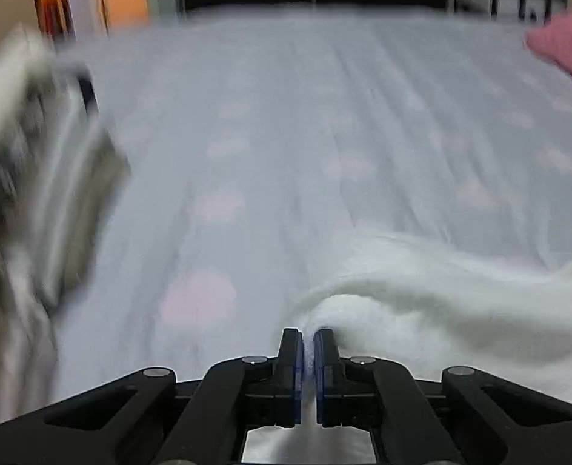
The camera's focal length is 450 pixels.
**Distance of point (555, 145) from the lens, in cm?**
About 63.3 cm

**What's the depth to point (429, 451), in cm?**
About 6.2 cm

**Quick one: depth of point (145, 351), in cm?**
About 36.5 cm

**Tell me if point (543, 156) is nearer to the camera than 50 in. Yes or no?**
Yes

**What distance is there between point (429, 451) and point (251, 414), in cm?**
About 4.3 cm

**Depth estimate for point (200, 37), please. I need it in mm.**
About 1223 mm

